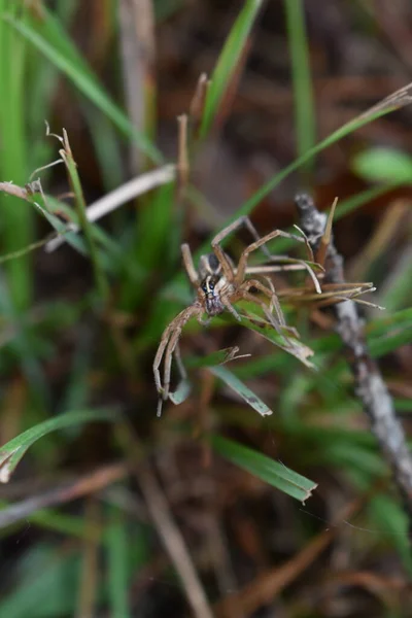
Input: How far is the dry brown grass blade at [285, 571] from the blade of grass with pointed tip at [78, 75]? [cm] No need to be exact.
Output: 14 centimeters.
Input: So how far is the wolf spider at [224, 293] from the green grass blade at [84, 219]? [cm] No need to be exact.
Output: 4 centimeters.
